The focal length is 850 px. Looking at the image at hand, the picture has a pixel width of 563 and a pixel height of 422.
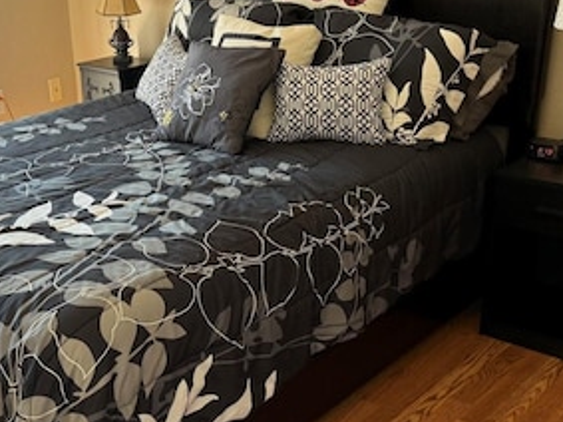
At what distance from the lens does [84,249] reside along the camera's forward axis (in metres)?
1.96

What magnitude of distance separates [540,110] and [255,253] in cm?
150

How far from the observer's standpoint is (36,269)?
187 cm

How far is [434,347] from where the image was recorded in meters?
2.88

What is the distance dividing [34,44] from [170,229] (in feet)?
8.67

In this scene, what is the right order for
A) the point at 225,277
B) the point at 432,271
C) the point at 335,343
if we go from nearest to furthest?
1. the point at 225,277
2. the point at 335,343
3. the point at 432,271

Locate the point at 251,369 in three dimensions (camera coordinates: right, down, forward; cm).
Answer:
(-7, 37, 201)

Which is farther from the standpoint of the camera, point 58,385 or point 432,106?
point 432,106

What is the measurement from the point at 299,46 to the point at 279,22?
0.66 ft

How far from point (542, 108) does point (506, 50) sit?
0.31m

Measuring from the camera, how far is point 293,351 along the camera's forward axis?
7.05 ft

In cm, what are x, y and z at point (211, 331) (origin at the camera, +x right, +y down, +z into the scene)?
(-16, 27, 189)

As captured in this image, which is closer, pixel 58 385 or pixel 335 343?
pixel 58 385

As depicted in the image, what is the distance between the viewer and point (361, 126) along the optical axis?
9.07ft

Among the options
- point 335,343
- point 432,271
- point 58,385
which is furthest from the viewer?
point 432,271

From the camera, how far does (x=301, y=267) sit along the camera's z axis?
2165mm

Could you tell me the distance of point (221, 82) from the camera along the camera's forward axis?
2771mm

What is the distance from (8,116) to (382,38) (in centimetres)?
223

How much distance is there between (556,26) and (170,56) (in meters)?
1.33

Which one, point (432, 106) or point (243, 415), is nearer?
point (243, 415)

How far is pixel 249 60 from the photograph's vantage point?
2.79 m

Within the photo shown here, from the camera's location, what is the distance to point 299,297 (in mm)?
2153

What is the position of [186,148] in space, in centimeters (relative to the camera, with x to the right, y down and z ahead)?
(-31, -20, 276)
